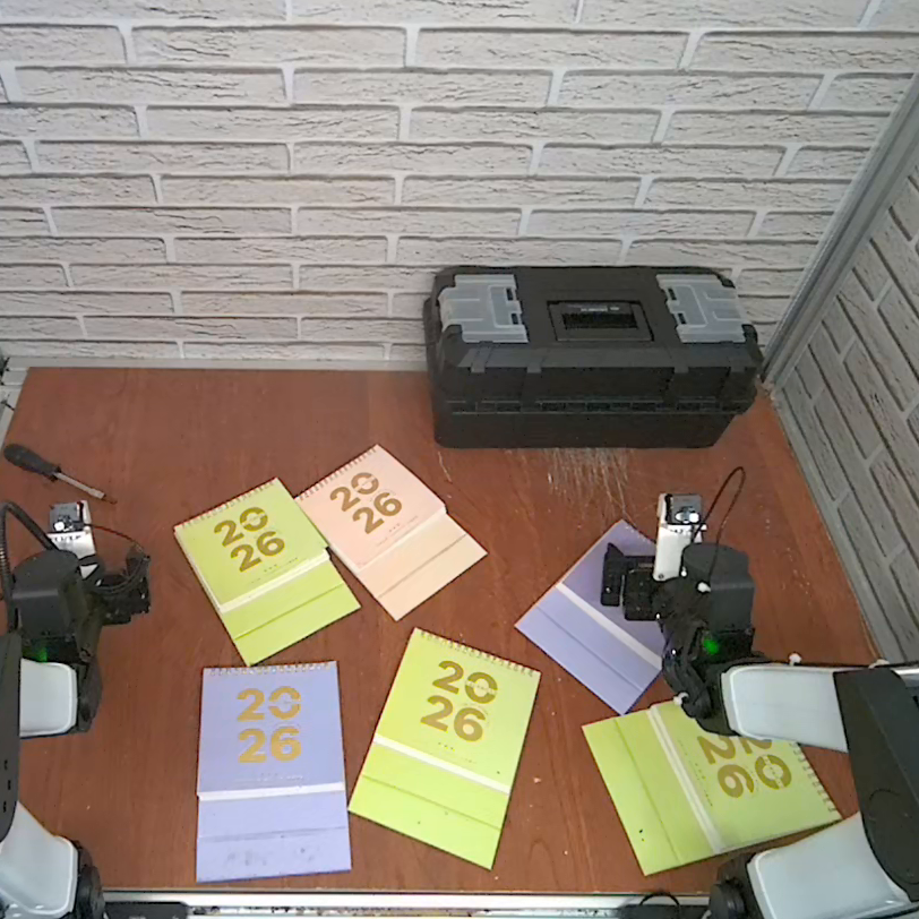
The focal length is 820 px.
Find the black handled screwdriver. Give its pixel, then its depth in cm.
(24, 458), 110.9 cm
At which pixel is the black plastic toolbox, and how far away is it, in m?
(518, 355), 1.014 m
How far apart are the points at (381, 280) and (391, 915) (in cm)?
78.4
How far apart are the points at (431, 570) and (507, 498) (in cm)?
15.6
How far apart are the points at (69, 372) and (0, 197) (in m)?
0.28
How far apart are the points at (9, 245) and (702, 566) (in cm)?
94.7
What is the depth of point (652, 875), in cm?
80.4
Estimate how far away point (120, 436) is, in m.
1.15
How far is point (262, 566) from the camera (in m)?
1.00
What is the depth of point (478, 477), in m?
1.10
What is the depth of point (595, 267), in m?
1.15
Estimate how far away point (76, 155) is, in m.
1.01
